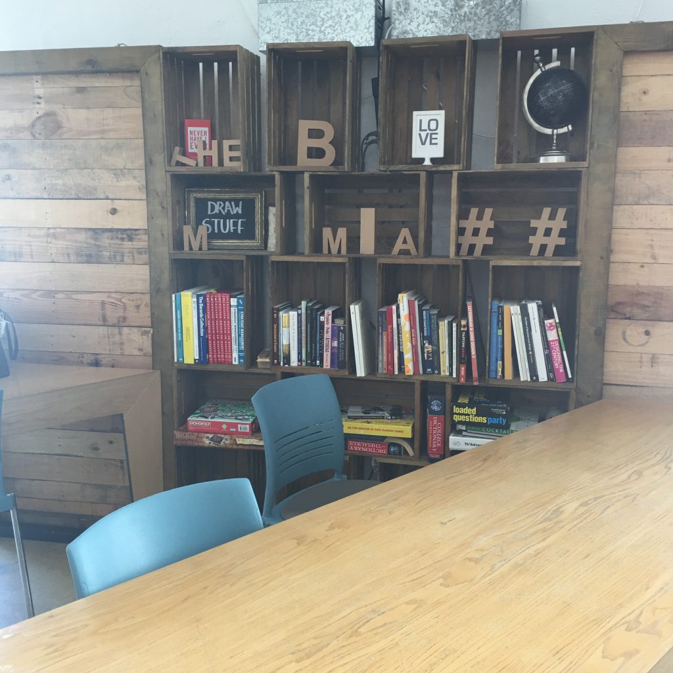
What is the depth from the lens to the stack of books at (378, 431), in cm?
290.2
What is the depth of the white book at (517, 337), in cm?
269.7
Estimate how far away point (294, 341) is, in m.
2.934
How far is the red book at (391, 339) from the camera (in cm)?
284.8
